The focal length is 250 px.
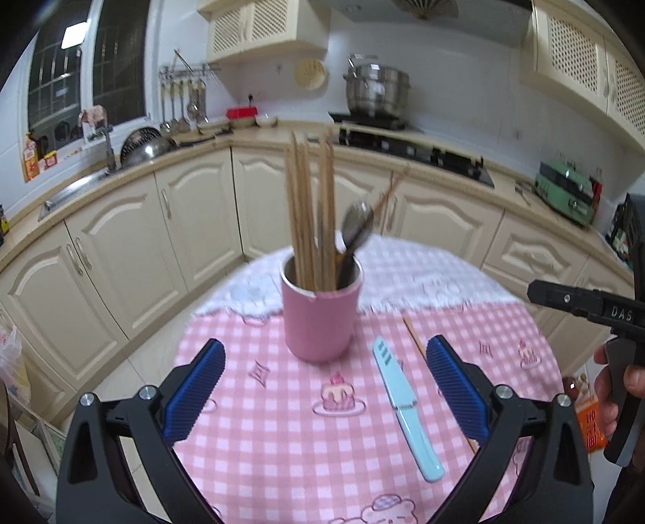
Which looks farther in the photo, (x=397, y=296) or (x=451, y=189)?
(x=451, y=189)

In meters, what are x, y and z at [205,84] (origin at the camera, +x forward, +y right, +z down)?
(1.194, -0.815, -1.271)

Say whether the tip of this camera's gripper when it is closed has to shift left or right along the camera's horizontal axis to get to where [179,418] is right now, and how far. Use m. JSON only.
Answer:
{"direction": "left", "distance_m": 0.050}

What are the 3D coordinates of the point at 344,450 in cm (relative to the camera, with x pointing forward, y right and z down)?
(19.4, 1.9, 17.4)

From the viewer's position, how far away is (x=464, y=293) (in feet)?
1.24

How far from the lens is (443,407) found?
0.745 feet

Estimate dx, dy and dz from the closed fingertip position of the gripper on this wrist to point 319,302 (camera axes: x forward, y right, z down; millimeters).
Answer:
(81, -5, -7)

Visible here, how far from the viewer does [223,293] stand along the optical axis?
353mm

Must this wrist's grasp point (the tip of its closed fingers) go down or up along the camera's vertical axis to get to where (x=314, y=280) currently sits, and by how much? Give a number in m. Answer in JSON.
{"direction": "up", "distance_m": 0.023}

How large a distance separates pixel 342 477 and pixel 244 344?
0.19m

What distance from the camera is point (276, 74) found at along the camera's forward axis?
1267 mm

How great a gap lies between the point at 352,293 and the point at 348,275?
0.142 ft

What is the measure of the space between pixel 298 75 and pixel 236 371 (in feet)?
5.33

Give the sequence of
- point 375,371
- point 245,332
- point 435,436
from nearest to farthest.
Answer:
point 435,436 → point 375,371 → point 245,332

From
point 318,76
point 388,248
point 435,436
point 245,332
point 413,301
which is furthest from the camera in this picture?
point 318,76

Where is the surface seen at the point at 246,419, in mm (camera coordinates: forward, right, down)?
(211, -80, 153)

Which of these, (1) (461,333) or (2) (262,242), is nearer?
(1) (461,333)

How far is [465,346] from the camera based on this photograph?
29.4 cm

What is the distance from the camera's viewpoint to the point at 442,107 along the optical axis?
97.1cm

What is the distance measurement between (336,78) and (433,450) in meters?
1.62

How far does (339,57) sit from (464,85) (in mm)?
715

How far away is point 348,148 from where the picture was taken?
848 mm

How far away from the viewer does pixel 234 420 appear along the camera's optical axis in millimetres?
209

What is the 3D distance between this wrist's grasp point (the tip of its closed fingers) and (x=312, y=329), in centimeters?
10.8

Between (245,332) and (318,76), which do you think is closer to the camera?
(245,332)

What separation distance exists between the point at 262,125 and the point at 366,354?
163.5cm

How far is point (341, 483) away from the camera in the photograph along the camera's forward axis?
166mm
